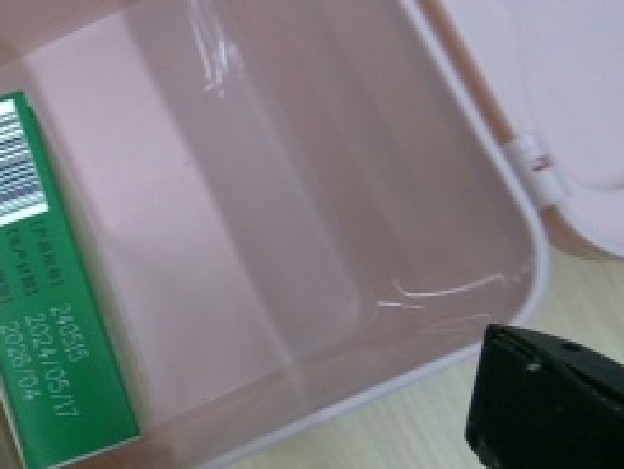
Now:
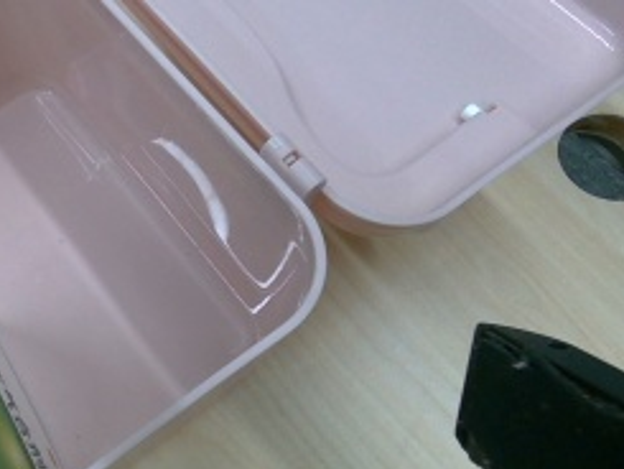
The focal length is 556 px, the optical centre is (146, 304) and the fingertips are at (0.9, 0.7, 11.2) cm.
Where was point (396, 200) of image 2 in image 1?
[614, 222]
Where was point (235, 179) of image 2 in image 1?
[453, 162]
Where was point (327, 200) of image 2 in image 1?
[556, 214]
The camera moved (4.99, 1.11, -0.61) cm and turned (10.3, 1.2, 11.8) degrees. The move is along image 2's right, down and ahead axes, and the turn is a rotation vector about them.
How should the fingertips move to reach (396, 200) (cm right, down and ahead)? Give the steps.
Match in image 1: (614, 222)
Lens distortion: small
Corrected for the turn = (614, 222) rotated by (-10.3, -1.2, -11.8) degrees = (568, 234)
Shift in x = 568 - 396 = 172 px
Pixels from centre = 568 - 146 = 422 px
Depth = (focal length * move right - pixels from centre * move ahead) / shift = (556 * 4.99 - 422 * (-0.61)) / 172 = (2774.44 - (-257.42)) / 172 = 3031.86 / 172 = 17.6 cm
Right of the camera = (x - centre x) * depth / focal length = (396 - 146) * 17.6 / 556 = 7.9 cm
Down from the camera = (y - centre y) * depth / focal length = (200 - 304) * 17.6 / 556 = -3.3 cm
From the fingertips = (right, down, depth) - fingertips = (7.9, -3.3, 17.6) - (0.9, 0.7, 11.2) = (7.0, -4.0, 6.4) cm
Between the fingers? no
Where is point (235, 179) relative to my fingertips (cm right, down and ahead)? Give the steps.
Match in image 1: (453, 162)
Lens distortion: small
Corrected for the turn = (453, 162) rotated by (-10.3, -1.2, -11.8) degrees = (403, 210)
Shift in x = 403 - 235 = 168 px
Pixels from centre = 403 - 146 = 257 px
Depth = (focal length * move right - pixels from centre * move ahead) / shift = (556 * 4.99 - 257 * (-0.61)) / 168 = (2774.44 - (-156.77)) / 168 = 2931.21 / 168 = 17.4 cm
Right of the camera = (x - centre x) * depth / focal length = (235 - 146) * 17.4 / 556 = 2.8 cm
Down from the camera = (y - centre y) * depth / focal length = (179 - 304) * 17.4 / 556 = -3.9 cm
From the fingertips = (right, down, depth) - fingertips = (2.8, -3.9, 17.4) - (0.9, 0.7, 11.2) = (1.9, -4.6, 6.2) cm
Between the fingers? no
